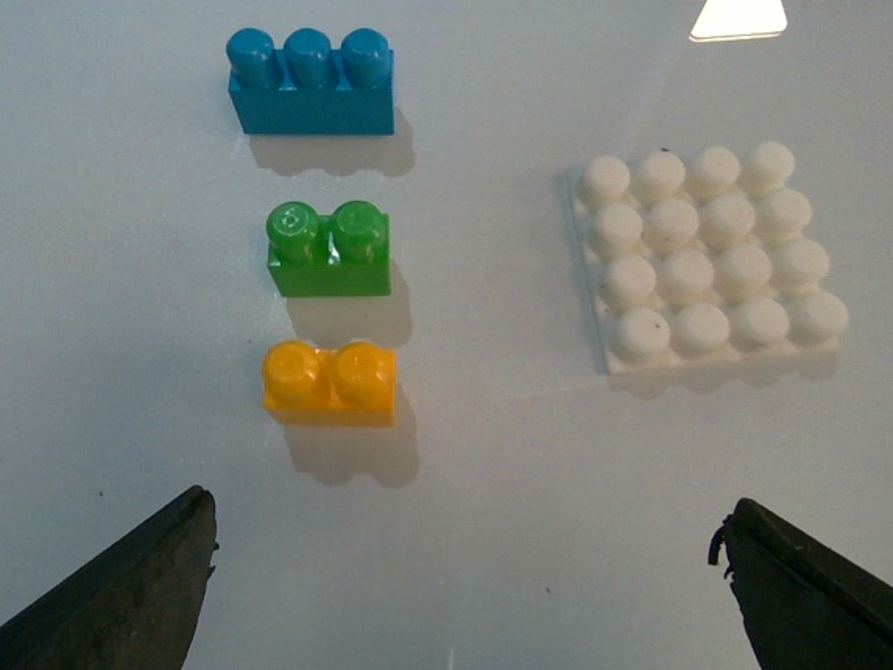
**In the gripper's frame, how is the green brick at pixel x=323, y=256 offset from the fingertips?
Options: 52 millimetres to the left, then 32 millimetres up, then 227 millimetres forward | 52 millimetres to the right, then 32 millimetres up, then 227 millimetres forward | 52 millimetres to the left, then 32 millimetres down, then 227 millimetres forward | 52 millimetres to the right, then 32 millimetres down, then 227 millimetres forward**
52 millimetres to the left, then 32 millimetres down, then 227 millimetres forward

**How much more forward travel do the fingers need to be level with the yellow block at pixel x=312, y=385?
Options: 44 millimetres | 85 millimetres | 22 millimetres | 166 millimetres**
166 millimetres

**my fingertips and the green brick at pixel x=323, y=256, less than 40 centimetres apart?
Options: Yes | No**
Yes

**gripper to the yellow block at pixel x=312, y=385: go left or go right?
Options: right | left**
left

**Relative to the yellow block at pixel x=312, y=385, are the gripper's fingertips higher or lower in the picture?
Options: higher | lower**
lower

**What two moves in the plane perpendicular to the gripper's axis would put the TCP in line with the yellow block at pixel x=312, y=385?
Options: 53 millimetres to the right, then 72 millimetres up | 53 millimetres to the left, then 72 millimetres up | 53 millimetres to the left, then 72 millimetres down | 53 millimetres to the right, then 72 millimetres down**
53 millimetres to the left, then 72 millimetres down

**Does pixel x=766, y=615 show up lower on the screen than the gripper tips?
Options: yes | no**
yes

